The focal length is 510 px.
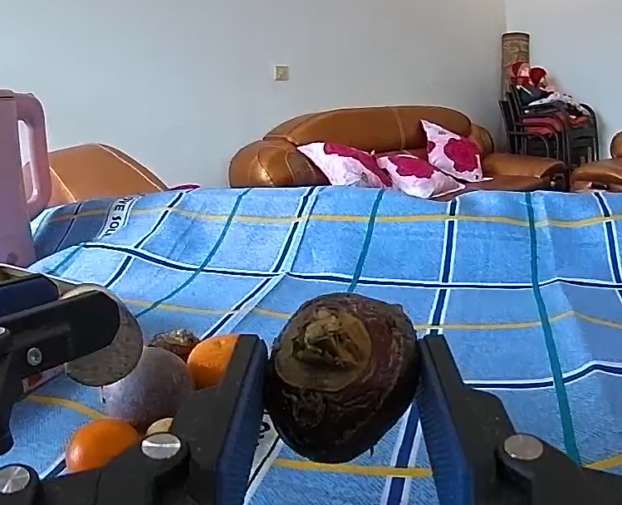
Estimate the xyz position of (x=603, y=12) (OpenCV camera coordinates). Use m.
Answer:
(2.437, -1.974, 3.405)

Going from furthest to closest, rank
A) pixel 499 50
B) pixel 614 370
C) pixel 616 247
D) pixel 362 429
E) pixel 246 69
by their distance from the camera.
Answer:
pixel 499 50 → pixel 246 69 → pixel 616 247 → pixel 614 370 → pixel 362 429

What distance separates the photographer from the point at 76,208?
2.041 feet

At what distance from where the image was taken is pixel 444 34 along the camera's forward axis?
12.037 feet

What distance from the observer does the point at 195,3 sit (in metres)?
2.470

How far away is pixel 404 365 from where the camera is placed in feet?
0.351

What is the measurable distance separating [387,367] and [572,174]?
3509mm

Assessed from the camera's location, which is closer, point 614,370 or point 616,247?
point 614,370

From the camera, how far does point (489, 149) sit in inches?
140.96

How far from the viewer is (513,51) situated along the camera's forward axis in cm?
408.2

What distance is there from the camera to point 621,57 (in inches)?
133.34

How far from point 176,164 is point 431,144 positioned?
157.1 centimetres

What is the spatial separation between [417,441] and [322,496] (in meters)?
0.057

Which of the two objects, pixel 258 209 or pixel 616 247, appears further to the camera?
pixel 258 209

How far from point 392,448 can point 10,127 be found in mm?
530

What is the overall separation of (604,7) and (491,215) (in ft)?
13.804

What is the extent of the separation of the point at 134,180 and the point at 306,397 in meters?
1.328

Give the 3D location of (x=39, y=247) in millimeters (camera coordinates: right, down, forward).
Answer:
(-350, -1, 592)

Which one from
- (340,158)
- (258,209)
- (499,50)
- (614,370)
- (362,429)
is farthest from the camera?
(499,50)

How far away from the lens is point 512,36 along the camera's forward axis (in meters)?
4.086

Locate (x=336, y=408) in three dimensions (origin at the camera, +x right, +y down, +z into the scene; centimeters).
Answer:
(0.5, 3.2, 10.3)

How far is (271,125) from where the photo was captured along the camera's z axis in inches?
114.40
